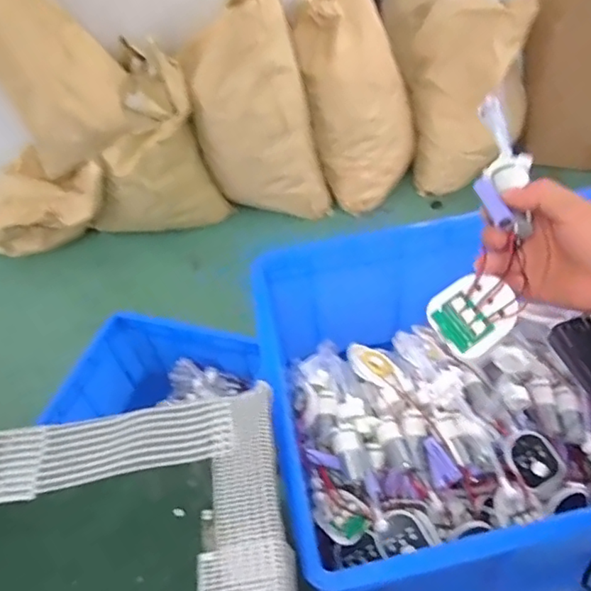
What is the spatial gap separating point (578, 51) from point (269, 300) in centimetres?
131.6

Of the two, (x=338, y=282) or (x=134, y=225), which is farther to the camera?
(x=134, y=225)

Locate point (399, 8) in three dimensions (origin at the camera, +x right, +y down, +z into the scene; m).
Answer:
(0.321, -0.882, 1.742)

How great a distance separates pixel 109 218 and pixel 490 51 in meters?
1.240

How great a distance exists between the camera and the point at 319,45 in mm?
1567

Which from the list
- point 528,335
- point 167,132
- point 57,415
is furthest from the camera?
point 167,132

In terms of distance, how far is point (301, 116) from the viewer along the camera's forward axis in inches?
62.80

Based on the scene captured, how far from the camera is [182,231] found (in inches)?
71.99

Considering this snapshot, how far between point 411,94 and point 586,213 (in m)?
1.491

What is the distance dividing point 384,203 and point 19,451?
4.990ft

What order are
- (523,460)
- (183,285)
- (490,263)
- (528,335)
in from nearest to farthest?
(490,263)
(523,460)
(528,335)
(183,285)

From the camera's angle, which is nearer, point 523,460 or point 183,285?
point 523,460

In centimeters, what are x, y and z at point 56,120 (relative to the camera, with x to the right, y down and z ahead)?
(-63.9, -46.9, 153.6)

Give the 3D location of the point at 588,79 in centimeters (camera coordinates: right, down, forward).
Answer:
(82.7, -61.1, 158.8)

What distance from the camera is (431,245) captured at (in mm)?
759

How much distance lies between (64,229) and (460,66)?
1258 millimetres

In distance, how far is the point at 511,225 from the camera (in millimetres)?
405

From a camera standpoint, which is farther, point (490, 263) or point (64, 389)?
point (64, 389)

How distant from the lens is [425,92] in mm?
1698

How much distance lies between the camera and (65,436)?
0.524 m

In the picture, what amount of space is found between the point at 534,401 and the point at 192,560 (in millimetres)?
397

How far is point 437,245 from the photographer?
0.762 metres

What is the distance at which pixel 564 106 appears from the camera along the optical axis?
167.2cm
